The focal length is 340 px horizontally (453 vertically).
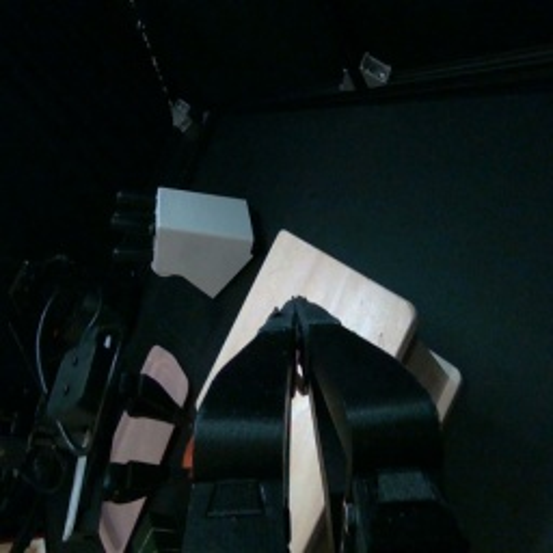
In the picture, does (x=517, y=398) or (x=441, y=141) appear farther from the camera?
(x=441, y=141)

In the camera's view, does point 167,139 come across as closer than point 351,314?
No

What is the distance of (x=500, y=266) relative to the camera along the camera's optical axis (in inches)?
11.28

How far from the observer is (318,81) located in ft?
1.737

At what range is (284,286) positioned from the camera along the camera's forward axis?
280 mm

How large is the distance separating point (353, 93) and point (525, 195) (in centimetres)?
26.0

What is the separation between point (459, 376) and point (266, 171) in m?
0.409

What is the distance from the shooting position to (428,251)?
0.335m

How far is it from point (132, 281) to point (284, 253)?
23.25 inches

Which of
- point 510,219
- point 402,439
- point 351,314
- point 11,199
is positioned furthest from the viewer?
point 11,199

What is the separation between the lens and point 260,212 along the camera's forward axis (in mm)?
558

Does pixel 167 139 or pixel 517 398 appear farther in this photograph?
pixel 167 139

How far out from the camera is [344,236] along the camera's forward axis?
0.416 m

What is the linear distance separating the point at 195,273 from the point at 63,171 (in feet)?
1.413

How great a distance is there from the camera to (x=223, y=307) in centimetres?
53.6

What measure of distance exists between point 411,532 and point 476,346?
0.832ft

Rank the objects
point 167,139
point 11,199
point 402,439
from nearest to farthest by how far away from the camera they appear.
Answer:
point 402,439, point 11,199, point 167,139

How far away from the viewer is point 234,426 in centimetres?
7.3

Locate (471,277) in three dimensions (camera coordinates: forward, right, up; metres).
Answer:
(0.299, 0.172, -0.002)

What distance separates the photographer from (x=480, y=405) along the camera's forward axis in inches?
10.26

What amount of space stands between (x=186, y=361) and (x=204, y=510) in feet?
1.656

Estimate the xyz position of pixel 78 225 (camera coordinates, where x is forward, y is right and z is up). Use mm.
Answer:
(749, -444, 82)

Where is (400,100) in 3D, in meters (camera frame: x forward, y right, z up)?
(0.431, 0.156, 0.167)
